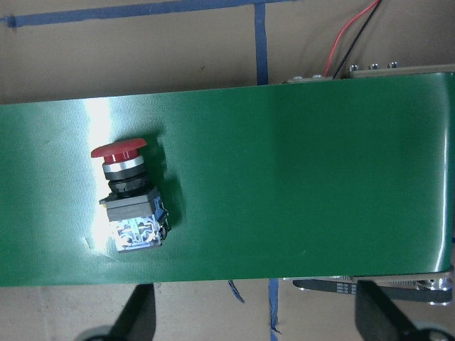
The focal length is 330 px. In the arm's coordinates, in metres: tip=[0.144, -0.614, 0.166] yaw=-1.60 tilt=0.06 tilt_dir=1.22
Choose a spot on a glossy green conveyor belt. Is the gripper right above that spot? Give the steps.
Glossy green conveyor belt: pixel (320, 177)
Where the gripper would land: (251, 231)
Gap right in the image ≈ 0.053 m
Gap up in the image ≈ 0.042 m
Image right, in the arm's axes = (cos(yaw), sin(yaw)) = (cos(-1.60), sin(-1.60)) = (-0.029, -1.000)
Image up, in the arm's axes = (-sin(yaw), cos(yaw)) = (1.000, -0.029)
Move = gap right × image right + gap up × image up = 0.053 × (-0.029, -1.000) + 0.042 × (1.000, -0.029) = (0.040, -0.054) m
Target = tip + move = (0.144, -0.614) + (0.040, -0.054) = (0.184, -0.668) m
Distance to move = √(0.040² + (-0.054)²) = 0.067 m
Lined up (within 0.02 m)? 0.067 ≥ 0.02, so no
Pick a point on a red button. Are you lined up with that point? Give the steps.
Red button: pixel (117, 152)
Where the gripper would land: (251, 231)
Gap right in the image ≈ -0.092 m
Gap up in the image ≈ 0.066 m
Image right, in the arm's axes = (cos(yaw), sin(yaw)) = (cos(-1.60), sin(-1.60)) = (-0.029, -1.000)
Image up, in the arm's axes = (-sin(yaw), cos(yaw)) = (1.000, -0.029)
Move = gap right × image right + gap up × image up = -0.092 × (-0.029, -1.000) + 0.066 × (1.000, -0.029) = (0.069, 0.090) m
Target = tip + move = (0.144, -0.614) + (0.069, 0.090) = (0.213, -0.524) m
Distance to move = √(0.069² + 0.090²) = 0.113 m
Lined up (within 0.02 m)? 0.113 ≥ 0.02, so no
